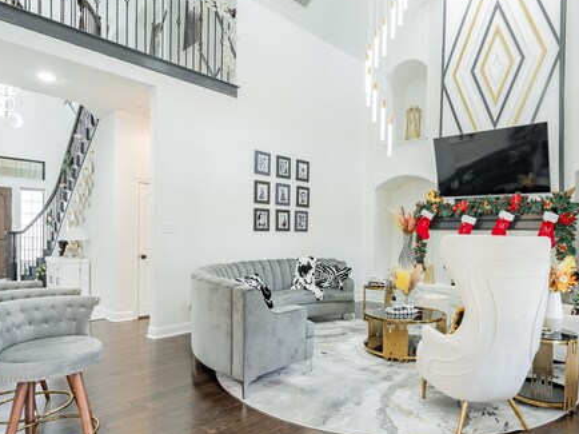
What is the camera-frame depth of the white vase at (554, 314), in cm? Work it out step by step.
Opposite edges: (558, 292), (552, 332)
Physical span across the view: about 31.9 cm
Apparent span = sqrt((558 - 552)^2 + (332 - 292)^2) = 40 px
Focal length: about 400 px
Depth = focal length * physical span / apparent span = 400 * 31.9 / 40 = 319.0 cm
